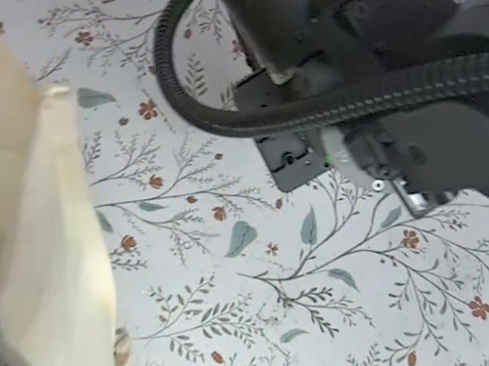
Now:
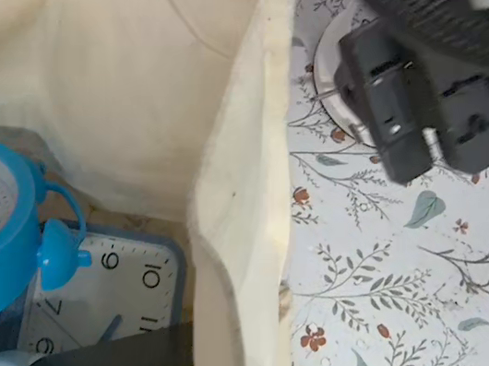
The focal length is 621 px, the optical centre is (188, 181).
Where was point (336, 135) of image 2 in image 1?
[154, 182]
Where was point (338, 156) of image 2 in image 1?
[158, 201]
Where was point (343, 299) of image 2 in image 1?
[178, 334]
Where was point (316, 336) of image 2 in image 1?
out of view
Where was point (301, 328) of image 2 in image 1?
out of view
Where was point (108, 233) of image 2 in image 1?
out of view
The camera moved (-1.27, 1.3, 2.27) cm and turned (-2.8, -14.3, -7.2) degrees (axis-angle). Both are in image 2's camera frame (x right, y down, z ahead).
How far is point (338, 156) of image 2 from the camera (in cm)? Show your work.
Same point in image 1: (158, 201)
Lens distortion: small
With the camera's turn undone = (158, 201) rotated by (2.8, 14.3, 7.2) degrees = (314, 177)
Disparity in x = 314 - 338 = -24 px
Pixels from centre = 314 - 188 = 126 px
Depth = (focal length * move right - pixels from centre * move ahead) / disparity = (621 * (-1.27) - 126 * 2.27) / (-24) = (-788.67 - 286.02) / (-24) = -1074.69 / (-24) = 44.8 cm
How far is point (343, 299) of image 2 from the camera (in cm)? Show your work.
Same point in image 1: (178, 334)
Lens distortion: small, but non-square pixels can throw off triangulation
Depth by eye: about 42.2 cm
